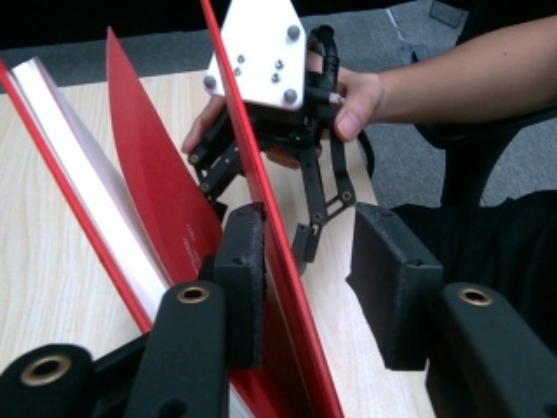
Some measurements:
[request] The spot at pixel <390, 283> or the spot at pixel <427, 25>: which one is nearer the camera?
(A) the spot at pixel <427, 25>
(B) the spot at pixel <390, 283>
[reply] B
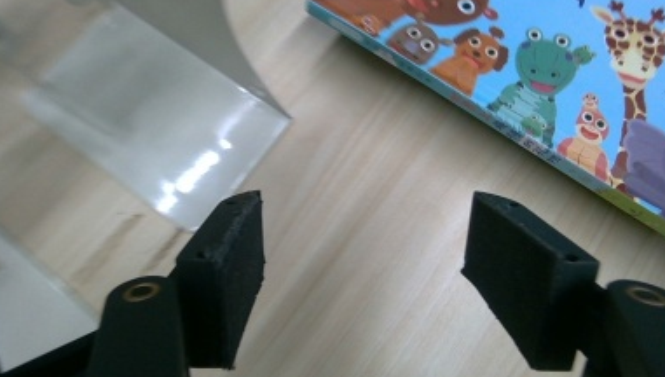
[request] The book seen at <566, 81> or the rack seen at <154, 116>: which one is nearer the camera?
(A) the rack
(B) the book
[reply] B
